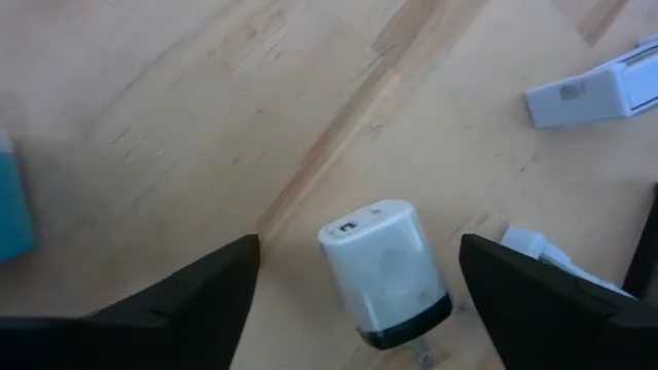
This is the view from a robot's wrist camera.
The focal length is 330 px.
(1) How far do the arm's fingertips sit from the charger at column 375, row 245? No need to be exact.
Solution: 2 centimetres.
